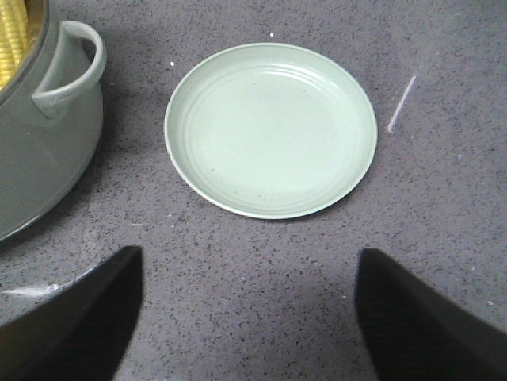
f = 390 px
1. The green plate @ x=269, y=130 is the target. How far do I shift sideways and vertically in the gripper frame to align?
0.019 meters to the right / 0.026 meters down
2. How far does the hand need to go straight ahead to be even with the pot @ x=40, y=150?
0.177 meters
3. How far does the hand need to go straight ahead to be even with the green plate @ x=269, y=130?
0.282 meters
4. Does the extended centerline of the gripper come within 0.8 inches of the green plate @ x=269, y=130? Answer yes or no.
No
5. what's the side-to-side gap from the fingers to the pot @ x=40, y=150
0.154 meters to the left
